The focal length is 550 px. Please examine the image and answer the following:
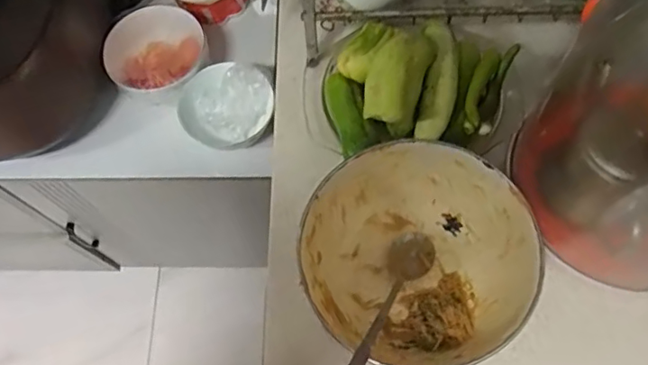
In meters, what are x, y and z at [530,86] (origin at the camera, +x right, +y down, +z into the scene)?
(0.240, -0.112, 0.644)

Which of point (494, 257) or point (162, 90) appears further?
point (162, 90)

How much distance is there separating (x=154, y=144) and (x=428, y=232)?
346mm

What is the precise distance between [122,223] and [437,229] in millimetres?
584

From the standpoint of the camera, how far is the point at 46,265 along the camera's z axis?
3.592 feet

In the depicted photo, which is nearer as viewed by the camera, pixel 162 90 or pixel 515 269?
pixel 515 269

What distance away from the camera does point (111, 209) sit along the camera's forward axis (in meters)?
0.850

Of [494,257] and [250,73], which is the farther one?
[250,73]

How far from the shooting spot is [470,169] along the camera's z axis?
20.13 inches

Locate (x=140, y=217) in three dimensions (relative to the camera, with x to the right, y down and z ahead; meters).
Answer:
(-0.301, 0.058, 0.894)

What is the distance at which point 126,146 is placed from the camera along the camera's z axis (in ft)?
2.211

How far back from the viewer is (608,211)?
480 mm

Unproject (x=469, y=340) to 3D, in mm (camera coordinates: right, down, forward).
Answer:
(128, 139, 484)

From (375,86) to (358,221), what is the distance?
13.5 cm

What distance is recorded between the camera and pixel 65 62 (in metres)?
0.652

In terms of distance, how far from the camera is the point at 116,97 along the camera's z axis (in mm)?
694

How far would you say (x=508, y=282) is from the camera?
49.6 centimetres

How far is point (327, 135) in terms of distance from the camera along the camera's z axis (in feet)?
2.018

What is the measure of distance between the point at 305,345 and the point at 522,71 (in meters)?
0.401

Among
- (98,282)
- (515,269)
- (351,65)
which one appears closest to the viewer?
(515,269)

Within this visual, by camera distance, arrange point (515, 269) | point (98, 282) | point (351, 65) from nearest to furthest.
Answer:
point (515, 269), point (351, 65), point (98, 282)

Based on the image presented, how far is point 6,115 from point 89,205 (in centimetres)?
22.8

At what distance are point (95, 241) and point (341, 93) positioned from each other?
0.639m
